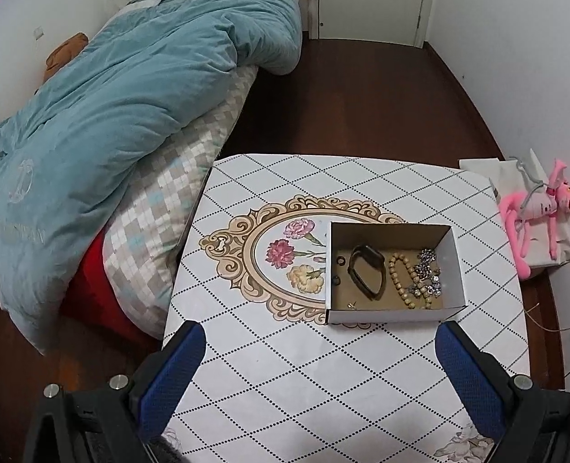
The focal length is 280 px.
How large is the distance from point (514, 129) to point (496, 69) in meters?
0.340

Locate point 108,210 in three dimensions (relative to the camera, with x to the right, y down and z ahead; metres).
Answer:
(-0.308, -0.038, 0.417)

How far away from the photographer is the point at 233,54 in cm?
62.6

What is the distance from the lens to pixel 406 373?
31.0 cm

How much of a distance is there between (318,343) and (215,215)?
271mm

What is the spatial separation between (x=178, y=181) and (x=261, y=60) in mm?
563

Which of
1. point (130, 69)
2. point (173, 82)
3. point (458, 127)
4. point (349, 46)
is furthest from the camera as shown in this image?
point (349, 46)

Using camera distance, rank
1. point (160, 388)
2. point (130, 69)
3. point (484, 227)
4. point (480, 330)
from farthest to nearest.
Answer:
1. point (130, 69)
2. point (484, 227)
3. point (480, 330)
4. point (160, 388)

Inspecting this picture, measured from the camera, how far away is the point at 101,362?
702mm

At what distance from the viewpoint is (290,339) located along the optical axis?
35.5cm

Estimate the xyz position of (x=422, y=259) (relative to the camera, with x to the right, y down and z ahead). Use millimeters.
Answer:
(208, 41, 387)

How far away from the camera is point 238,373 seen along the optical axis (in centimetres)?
33.7

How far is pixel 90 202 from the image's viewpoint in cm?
37.9

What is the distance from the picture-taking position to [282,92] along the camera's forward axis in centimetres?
142.2

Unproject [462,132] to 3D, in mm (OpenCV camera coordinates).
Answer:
(902, -530, 1173)

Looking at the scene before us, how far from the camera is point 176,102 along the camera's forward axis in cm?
47.3

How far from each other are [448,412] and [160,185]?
1.957ft

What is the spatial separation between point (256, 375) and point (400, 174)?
417 millimetres

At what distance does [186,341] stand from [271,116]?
4.450ft

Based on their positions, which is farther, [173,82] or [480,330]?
[173,82]

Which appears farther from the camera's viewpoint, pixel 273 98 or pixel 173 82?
pixel 273 98

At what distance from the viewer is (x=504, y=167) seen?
0.742 meters

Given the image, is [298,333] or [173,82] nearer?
[298,333]
